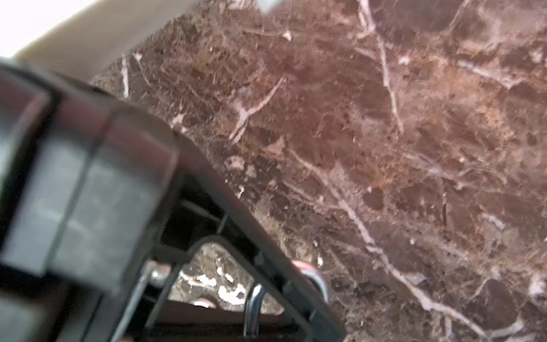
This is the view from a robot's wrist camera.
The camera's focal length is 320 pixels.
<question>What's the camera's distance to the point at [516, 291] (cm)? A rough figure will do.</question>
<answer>23 cm.</answer>
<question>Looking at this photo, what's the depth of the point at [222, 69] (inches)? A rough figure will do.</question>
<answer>12 in.</answer>
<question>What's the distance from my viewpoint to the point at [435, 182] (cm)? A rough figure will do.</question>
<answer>26 cm.</answer>
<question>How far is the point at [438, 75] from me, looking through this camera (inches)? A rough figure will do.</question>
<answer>12 in.</answer>
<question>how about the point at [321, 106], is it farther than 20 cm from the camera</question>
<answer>Yep.</answer>
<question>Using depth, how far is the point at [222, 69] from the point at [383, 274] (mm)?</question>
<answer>210 mm.</answer>
